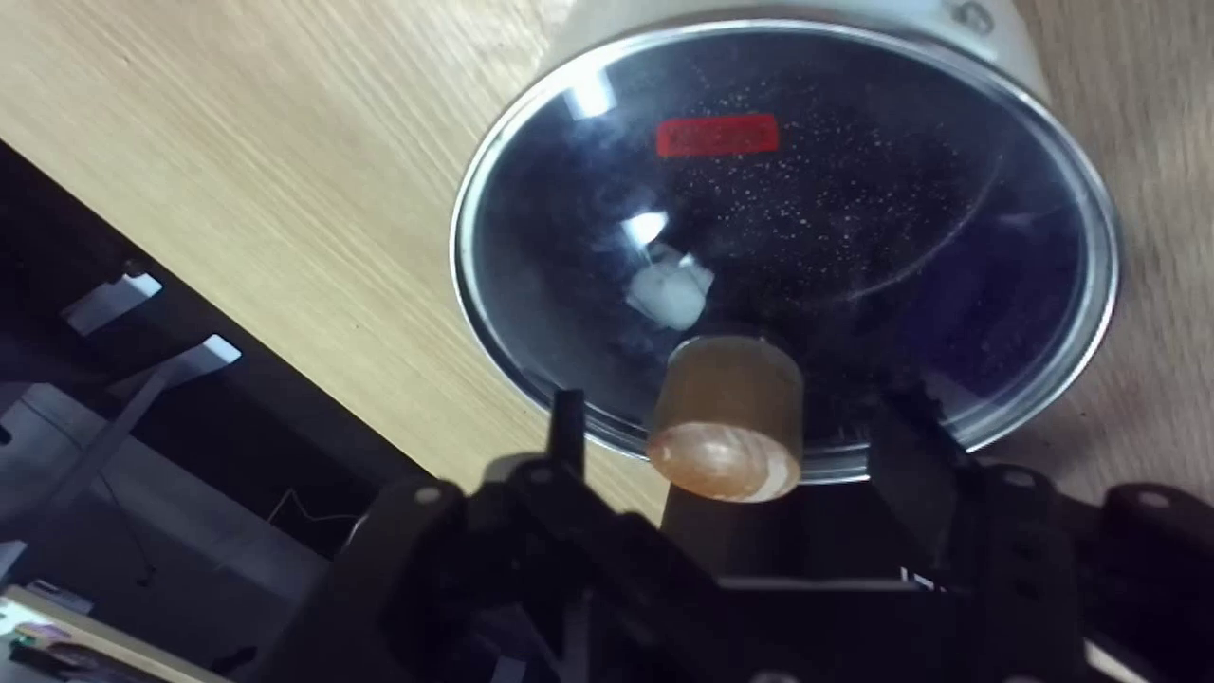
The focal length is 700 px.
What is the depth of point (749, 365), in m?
0.164
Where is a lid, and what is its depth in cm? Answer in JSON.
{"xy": [790, 181], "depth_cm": 14.6}
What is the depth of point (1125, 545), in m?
0.112
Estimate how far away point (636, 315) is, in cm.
19.3
